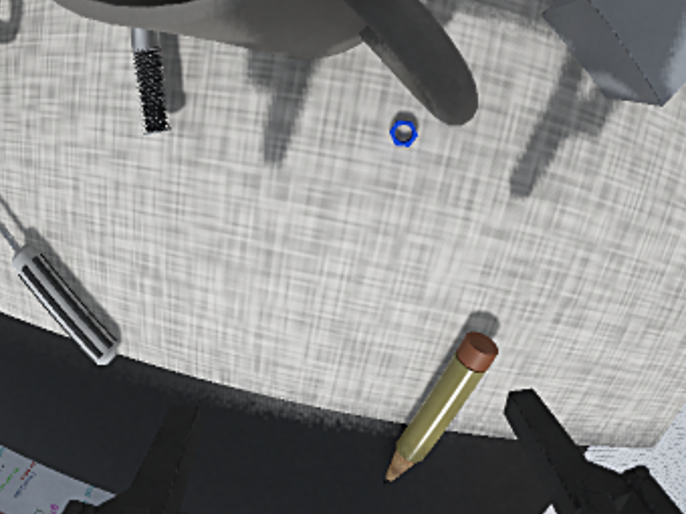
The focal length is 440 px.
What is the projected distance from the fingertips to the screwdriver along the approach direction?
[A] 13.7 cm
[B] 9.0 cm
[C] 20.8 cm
B
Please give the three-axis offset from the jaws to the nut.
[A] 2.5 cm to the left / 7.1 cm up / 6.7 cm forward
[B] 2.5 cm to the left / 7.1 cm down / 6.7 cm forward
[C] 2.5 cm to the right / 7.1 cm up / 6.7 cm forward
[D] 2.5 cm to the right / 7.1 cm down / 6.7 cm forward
C
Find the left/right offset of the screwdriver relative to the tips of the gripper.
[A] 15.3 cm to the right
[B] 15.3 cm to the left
B
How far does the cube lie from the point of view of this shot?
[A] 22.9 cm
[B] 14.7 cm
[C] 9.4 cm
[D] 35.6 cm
C
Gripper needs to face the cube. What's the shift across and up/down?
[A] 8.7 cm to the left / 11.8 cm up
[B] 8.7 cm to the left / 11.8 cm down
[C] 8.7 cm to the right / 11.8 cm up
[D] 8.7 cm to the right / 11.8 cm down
C
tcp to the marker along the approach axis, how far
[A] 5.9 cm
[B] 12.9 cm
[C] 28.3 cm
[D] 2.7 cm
A
